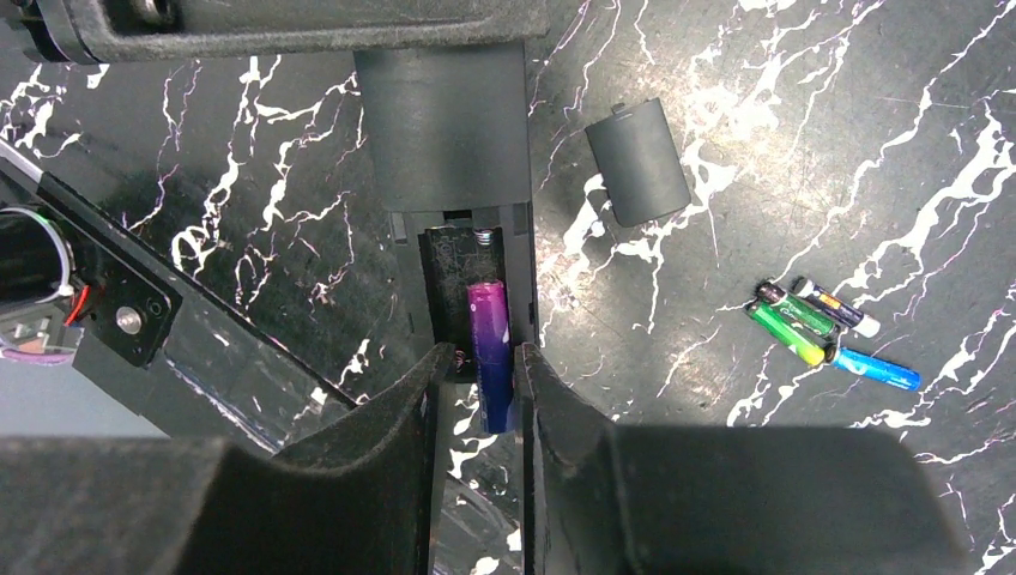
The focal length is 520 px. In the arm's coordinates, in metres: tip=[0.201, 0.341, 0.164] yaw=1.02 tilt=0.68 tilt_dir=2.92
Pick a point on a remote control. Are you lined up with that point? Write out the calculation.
Remote control: at (443, 120)
Spot straight below the gripper: (481, 354)
Offset right in the picture ≈ -0.002 m
Offset up in the picture ≈ 0.062 m
Picture right, in the arm's axes = (cos(yaw), sin(yaw)) = (cos(1.02), sin(1.02)) = (0.523, 0.852)
Picture up, in the arm's axes = (-sin(yaw), cos(yaw)) = (-0.852, 0.523)
Move = offset right × picture right + offset up × picture up = -0.002 × (0.523, 0.852) + 0.062 × (-0.852, 0.523) = (-0.054, 0.031) m
Goal = tip + move = (0.201, 0.341) + (-0.054, 0.031) = (0.147, 0.372) m
Length of the move = √((-0.054)² + 0.031²) = 0.062 m
Lined up (within 0.02 m)? 0.062 ≥ 0.02, so no
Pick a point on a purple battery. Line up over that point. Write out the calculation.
Purple battery: at (488, 312)
Spot straight below the gripper: (481, 354)
Offset right in the picture ≈ 0.004 m
Offset up in the picture ≈ 0.016 m
Picture right, in the arm's axes = (cos(yaw), sin(yaw)) = (cos(1.02), sin(1.02)) = (0.523, 0.852)
Picture up, in the arm's axes = (-sin(yaw), cos(yaw)) = (-0.852, 0.523)
Move = offset right × picture right + offset up × picture up = 0.004 × (0.523, 0.852) + 0.016 × (-0.852, 0.523) = (-0.012, 0.012) m
Goal = tip + move = (0.201, 0.341) + (-0.012, 0.012) = (0.189, 0.353) m
Length of the move = √((-0.012)² + 0.012²) = 0.017 m
Lined up before the move (within 0.02 m)? 0.017 < 0.02, so yes
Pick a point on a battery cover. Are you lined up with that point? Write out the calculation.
Battery cover: at (637, 159)
Spot straight below the gripper: (481, 354)
Offset right in the picture ≈ 0.041 m
Offset up in the picture ≈ 0.056 m
Picture right, in the arm's axes = (cos(yaw), sin(yaw)) = (cos(1.02), sin(1.02)) = (0.523, 0.852)
Picture up, in the arm's axes = (-sin(yaw), cos(yaw)) = (-0.852, 0.523)
Move = offset right × picture right + offset up × picture up = 0.041 × (0.523, 0.852) + 0.056 × (-0.852, 0.523) = (-0.026, 0.064) m
Goal = tip + move = (0.201, 0.341) + (-0.026, 0.064) = (0.175, 0.405) m
Length of the move = √((-0.026)² + 0.064²) = 0.069 m
Lined up (within 0.02 m)? 0.069 ≥ 0.02, so no
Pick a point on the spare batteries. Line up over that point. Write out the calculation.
Spare batteries: at (821, 333)
Spot straight below the gripper: (481, 354)
Offset right in the picture ≈ 0.135 m
Offset up in the picture ≈ -0.029 m (measured in the arm's xy plane; from this camera angle, the point appears above the landing spot)
Picture right, in the arm's axes = (cos(yaw), sin(yaw)) = (cos(1.02), sin(1.02)) = (0.523, 0.852)
Picture up, in the arm's axes = (-sin(yaw), cos(yaw)) = (-0.852, 0.523)
Move = offset right × picture right + offset up × picture up = 0.135 × (0.523, 0.852) + (-0.029) × (-0.852, 0.523) = (0.095, 0.100) m
Goal = tip + move = (0.201, 0.341) + (0.095, 0.100) = (0.296, 0.441) m
Length of the move = √(0.095² + 0.100²) = 0.138 m
Lined up before the move (within 0.02 m)? 0.138 ≥ 0.02, so no
